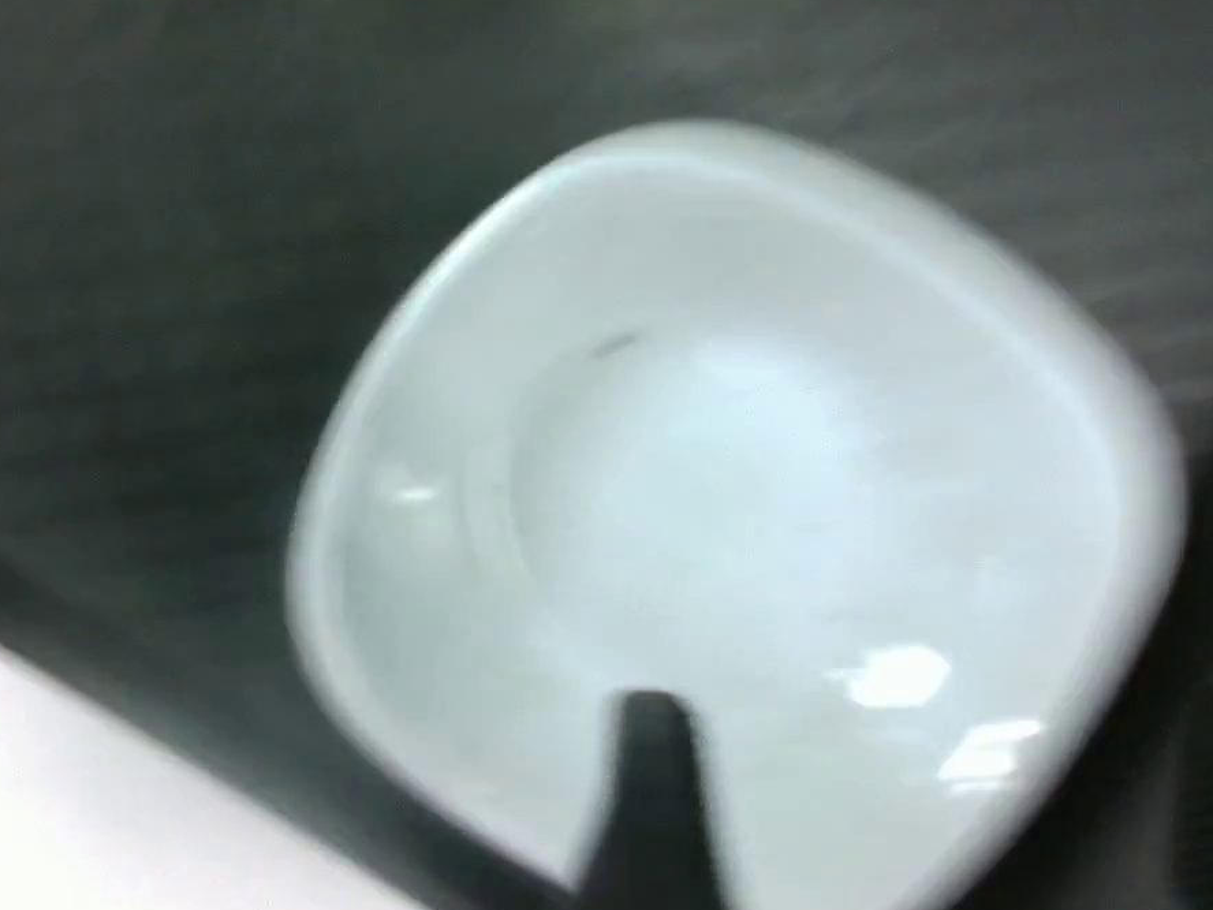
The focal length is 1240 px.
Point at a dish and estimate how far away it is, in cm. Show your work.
Position in the image: (731, 493)
Edge pixels: (527, 864), (937, 208)
Size in pixels = sqrt((937 - 527)^2 + (864 - 208)^2) = 774 px
Actual size ≈ 13.6 cm
Distance from the camera = focal length * actual size / size in pixels = 1240 * 13.6 / 774 = 21.8 cm
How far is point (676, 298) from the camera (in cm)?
20.4
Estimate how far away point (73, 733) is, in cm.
23.2
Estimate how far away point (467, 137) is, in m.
0.214
